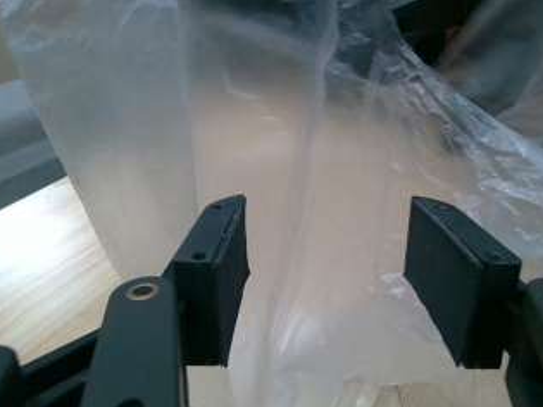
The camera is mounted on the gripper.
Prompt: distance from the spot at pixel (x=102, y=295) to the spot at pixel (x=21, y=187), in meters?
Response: About 1.367 m, straight-line.

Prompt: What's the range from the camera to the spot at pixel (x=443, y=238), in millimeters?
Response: Somewhere near 84 mm.

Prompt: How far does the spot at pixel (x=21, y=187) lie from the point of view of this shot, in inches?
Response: The spot at pixel (x=21, y=187) sits about 56.4 in away.

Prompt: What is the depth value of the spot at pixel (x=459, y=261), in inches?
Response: Its depth is about 3.0 in.

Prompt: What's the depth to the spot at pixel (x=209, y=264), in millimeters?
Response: Estimated at 72 mm.

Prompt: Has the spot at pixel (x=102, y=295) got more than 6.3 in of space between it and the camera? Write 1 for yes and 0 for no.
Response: 1

